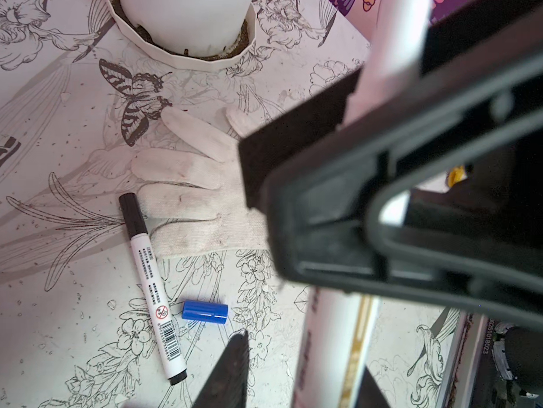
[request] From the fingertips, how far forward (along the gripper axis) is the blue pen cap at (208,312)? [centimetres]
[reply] 10 cm
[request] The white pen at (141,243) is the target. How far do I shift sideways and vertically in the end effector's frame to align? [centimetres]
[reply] 12 cm to the left, 5 cm down
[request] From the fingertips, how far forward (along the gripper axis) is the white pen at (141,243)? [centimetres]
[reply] 12 cm
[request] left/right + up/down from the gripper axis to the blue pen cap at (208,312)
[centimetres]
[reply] 7 cm to the left, 10 cm down
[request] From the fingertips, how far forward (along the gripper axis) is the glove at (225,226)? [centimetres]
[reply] 16 cm
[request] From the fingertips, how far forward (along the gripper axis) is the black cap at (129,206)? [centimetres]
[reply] 14 cm
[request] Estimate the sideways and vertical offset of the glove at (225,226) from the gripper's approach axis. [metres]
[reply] 0.06 m to the left, 0.07 m down
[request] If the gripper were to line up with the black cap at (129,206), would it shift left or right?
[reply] left
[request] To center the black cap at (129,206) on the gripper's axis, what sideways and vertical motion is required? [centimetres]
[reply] 13 cm to the left, 3 cm down
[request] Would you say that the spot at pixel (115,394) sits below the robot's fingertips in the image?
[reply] yes
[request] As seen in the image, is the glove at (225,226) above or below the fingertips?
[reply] above
